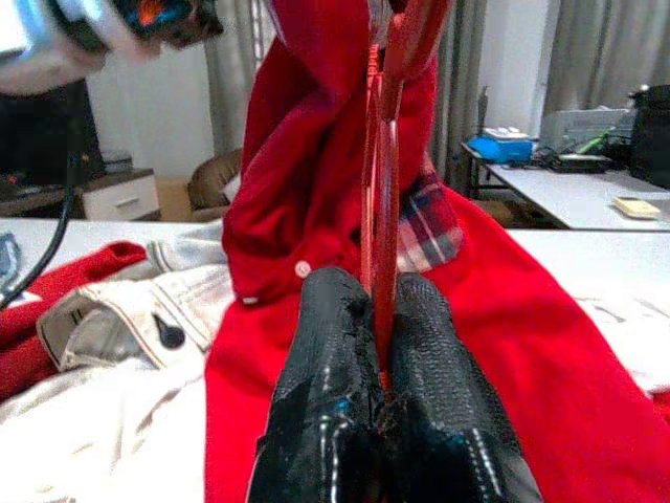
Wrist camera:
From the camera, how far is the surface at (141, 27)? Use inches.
8.1 in
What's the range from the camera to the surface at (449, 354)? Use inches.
2.5 in
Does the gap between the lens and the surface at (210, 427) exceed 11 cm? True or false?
True
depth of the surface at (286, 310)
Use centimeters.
27.5 cm
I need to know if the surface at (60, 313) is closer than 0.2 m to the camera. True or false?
False
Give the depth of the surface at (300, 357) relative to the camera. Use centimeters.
6.4 cm
